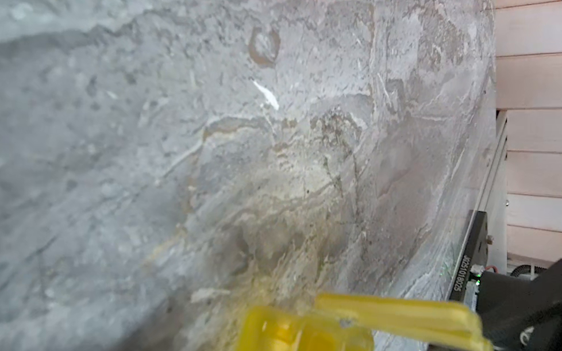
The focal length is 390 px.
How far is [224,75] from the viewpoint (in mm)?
102

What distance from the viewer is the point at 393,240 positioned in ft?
0.69

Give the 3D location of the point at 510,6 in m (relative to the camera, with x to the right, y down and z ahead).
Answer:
(0.314, -0.216, 0.481)

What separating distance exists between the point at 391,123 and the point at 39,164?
15.6 cm

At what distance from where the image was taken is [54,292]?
76 millimetres

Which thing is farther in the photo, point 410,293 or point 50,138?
point 410,293

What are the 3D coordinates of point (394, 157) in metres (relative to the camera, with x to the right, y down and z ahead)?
(0.062, -0.009, 0.201)

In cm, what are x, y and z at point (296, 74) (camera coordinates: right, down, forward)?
(0.6, -3.1, 12.6)

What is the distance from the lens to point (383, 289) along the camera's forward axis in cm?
20.4

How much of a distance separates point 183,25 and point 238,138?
0.03 m

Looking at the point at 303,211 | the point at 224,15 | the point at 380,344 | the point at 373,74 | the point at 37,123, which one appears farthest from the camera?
the point at 380,344

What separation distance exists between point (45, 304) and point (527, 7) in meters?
0.59

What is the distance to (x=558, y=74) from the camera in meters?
0.49

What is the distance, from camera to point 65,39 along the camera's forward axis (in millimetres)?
73

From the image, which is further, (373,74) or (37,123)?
(373,74)

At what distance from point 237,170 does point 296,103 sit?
3.3 cm

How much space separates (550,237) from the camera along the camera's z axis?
0.62m

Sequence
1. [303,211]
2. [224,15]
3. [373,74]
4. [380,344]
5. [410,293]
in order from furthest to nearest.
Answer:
1. [410,293]
2. [380,344]
3. [373,74]
4. [303,211]
5. [224,15]

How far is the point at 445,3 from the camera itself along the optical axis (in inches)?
9.94

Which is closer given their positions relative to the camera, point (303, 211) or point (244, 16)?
point (244, 16)

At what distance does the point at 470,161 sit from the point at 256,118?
31.6 cm

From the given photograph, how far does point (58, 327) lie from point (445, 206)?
28.0cm

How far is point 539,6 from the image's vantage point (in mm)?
462
